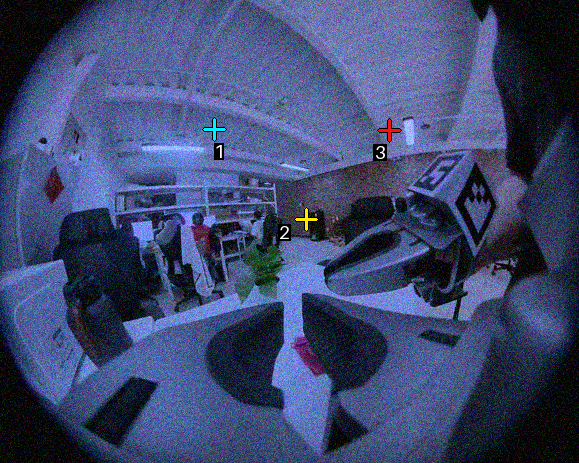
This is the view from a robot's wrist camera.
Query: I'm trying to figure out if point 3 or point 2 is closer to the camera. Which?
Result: point 3
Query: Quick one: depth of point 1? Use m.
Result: around 2.16 meters
